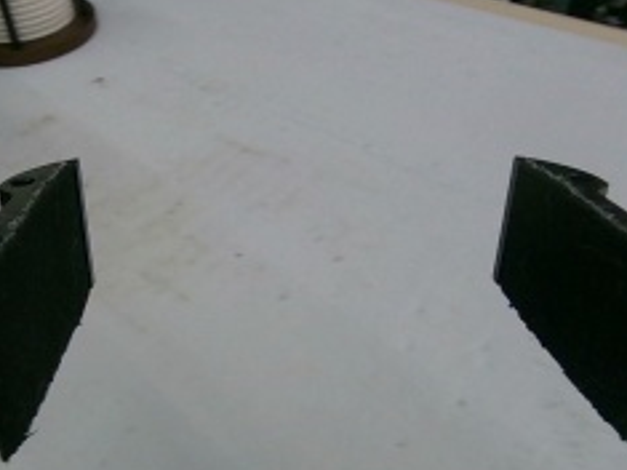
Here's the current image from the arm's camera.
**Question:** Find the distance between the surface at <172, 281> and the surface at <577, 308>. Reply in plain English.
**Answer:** About 186 millimetres.

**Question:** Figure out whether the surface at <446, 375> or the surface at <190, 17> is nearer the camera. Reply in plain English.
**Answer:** That would be the surface at <446, 375>.

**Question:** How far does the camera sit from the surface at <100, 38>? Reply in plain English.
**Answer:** Approximately 421 millimetres.

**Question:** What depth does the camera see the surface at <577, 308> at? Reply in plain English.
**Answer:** Maybe 94 millimetres.

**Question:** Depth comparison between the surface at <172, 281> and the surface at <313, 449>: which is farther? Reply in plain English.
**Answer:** The surface at <172, 281> is deeper.

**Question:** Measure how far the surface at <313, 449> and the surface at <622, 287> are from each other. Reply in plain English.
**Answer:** I'd say 138 millimetres.

